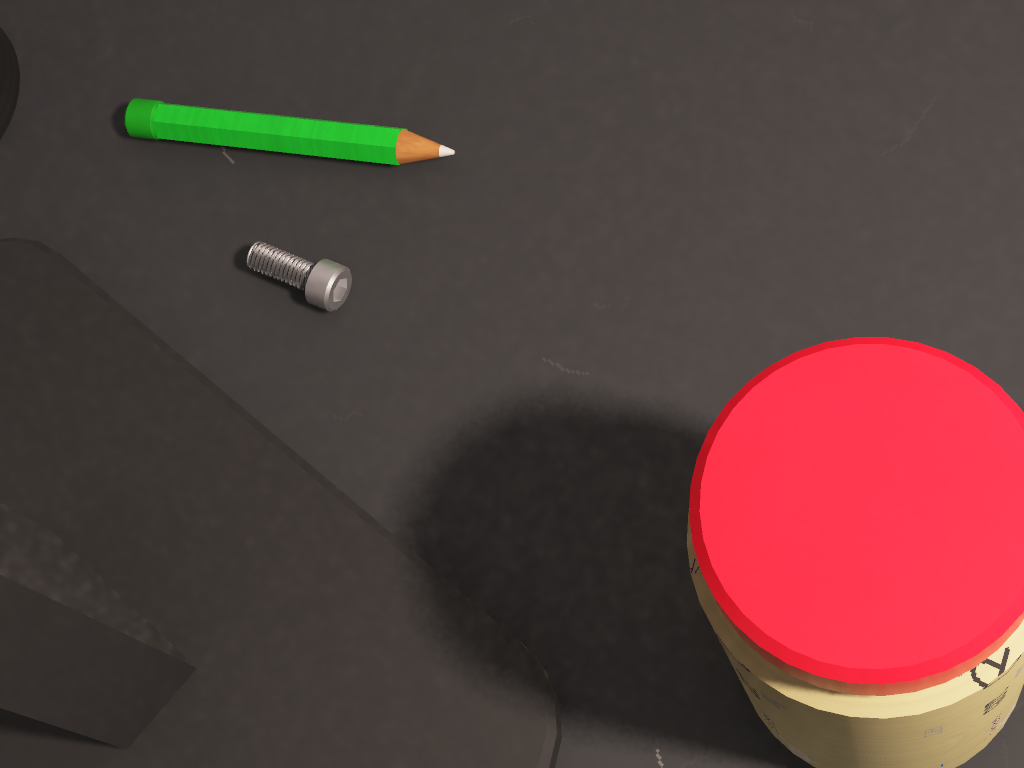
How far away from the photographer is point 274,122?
1.488ft

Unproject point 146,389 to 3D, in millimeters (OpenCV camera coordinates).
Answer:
(-94, 1, 434)

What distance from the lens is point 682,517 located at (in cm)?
40.3

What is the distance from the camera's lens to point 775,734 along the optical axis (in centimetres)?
36.8

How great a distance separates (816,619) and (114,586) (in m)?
0.209

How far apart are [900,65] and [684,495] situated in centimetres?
12.5

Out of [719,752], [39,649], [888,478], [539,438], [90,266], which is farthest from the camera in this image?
[90,266]

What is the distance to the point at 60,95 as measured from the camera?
0.485 metres

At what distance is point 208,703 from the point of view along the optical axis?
0.402m

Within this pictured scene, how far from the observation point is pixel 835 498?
27.5 cm

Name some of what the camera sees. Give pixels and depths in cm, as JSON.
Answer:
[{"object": "jar", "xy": [867, 552], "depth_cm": 27.1}, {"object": "bolt", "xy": [303, 274], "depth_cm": 43.7}]

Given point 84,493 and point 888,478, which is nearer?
point 888,478

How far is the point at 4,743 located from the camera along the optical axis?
1.344 ft

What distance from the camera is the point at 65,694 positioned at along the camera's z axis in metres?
0.364

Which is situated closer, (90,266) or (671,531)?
(671,531)

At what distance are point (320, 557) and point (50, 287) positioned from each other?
0.111 metres

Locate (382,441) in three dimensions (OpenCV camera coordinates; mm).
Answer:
(-33, 14, 426)

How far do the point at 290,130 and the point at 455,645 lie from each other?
0.487ft
